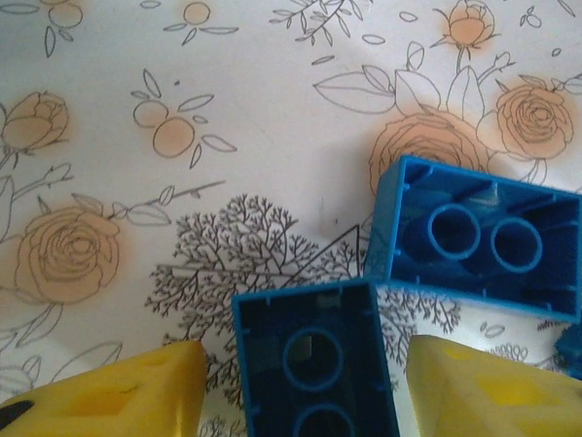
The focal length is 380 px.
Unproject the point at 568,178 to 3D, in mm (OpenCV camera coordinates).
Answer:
(89, -13, 118)

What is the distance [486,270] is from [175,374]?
75mm

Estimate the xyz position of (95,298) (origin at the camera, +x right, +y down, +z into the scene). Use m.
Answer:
(-0.052, 0.021, 0.101)

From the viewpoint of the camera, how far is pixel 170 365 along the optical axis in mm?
77

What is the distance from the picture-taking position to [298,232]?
0.108m

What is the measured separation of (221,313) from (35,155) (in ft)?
0.226

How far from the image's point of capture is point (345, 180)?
0.369 feet

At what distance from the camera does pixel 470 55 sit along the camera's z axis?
0.124 m

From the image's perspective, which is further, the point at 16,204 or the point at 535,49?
the point at 535,49

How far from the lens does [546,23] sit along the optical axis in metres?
0.129

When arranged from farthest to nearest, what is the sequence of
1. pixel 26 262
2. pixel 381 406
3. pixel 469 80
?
pixel 469 80
pixel 26 262
pixel 381 406

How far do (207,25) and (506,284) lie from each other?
4.55 inches

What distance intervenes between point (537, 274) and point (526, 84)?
0.068m

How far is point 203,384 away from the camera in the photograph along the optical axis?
0.094m

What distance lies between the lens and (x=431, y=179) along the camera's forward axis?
0.095 m

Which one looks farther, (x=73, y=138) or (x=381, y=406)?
(x=73, y=138)

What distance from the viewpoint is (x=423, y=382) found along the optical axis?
0.268 ft

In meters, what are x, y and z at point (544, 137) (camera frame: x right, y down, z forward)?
(0.082, -0.026, 0.120)

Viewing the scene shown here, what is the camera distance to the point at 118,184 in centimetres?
10.7

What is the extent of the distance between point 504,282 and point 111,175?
0.110 metres

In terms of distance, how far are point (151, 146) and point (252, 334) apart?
6.3 cm

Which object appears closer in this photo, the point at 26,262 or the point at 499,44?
the point at 26,262

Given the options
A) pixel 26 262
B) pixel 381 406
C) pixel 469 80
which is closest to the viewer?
pixel 381 406
